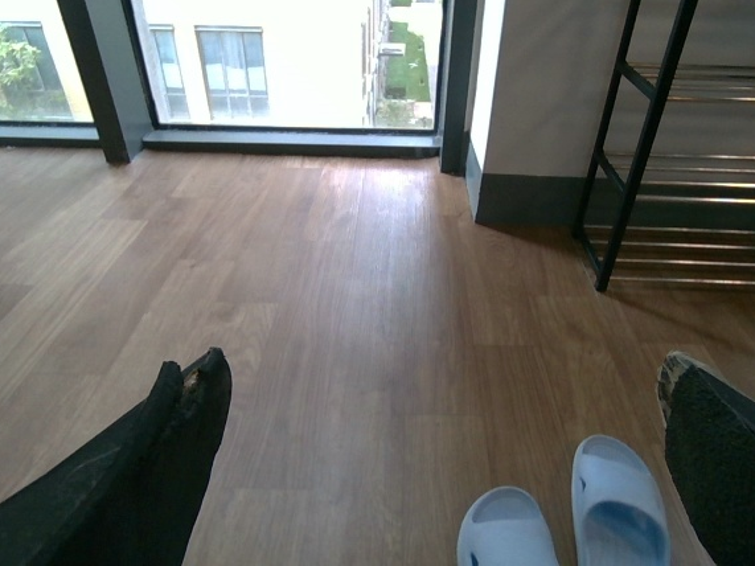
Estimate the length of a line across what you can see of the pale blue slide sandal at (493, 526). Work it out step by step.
Physical size ≈ 8.5 cm
Endpoints: (462, 526), (546, 526)
Size in the image = 546 − 462 = 84 px
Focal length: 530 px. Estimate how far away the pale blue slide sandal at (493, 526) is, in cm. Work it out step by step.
Distance = focal length × physical size ÷ size in the image = 530 × 8.5 ÷ 84 = 53.6 cm
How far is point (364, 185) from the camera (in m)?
1.290
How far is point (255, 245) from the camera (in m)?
1.048
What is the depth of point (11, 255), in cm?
101.2
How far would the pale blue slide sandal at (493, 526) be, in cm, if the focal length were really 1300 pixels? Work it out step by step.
Distance = focal length × physical size ÷ size in the image = 1300 × 8.5 ÷ 84 = 131.5 cm
